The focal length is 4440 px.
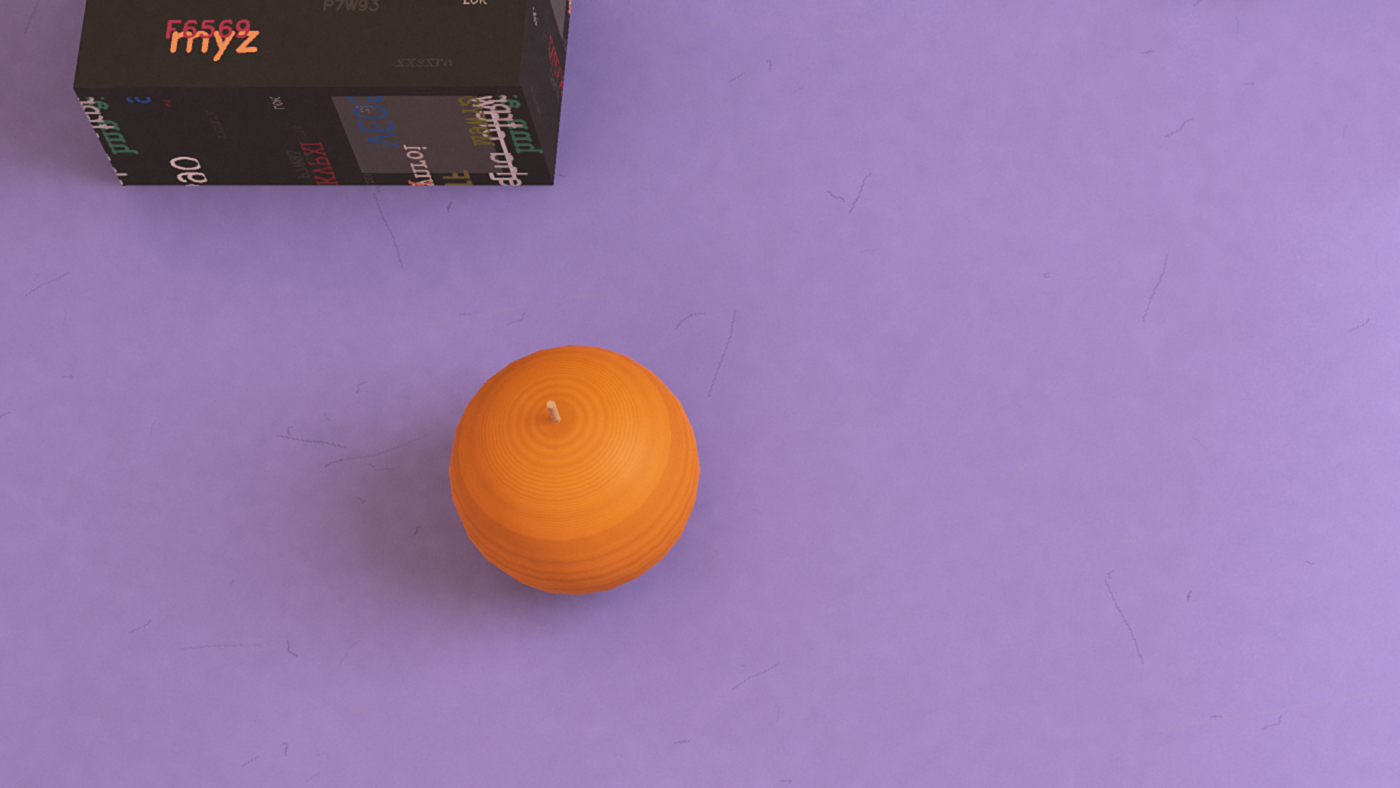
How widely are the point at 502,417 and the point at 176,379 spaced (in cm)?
14.5

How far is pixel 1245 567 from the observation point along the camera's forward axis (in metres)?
1.334

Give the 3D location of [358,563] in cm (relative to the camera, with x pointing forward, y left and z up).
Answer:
(137.3, 10.6, -5.2)

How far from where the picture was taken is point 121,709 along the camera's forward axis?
4.466 feet

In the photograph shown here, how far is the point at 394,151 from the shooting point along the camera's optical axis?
55.52 inches

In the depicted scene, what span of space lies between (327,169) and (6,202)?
0.110 meters

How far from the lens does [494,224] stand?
1.420m

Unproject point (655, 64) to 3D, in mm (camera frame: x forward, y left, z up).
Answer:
(1439, 14, 107)

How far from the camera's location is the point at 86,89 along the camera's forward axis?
4.554 ft

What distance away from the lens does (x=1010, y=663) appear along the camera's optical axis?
1330 millimetres

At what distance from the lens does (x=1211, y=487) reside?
4.420 ft

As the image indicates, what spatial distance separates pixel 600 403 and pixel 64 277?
0.217m

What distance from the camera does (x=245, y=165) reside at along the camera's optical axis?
142.5 centimetres

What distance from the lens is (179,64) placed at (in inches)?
54.55

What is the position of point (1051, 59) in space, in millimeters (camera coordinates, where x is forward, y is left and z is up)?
(1421, -112, 107)

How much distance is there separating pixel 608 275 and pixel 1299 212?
0.218 metres

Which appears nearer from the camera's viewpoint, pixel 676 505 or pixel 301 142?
pixel 676 505

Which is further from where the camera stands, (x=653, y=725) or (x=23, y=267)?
(x=23, y=267)

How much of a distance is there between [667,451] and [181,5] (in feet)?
0.728

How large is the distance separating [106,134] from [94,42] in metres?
0.034
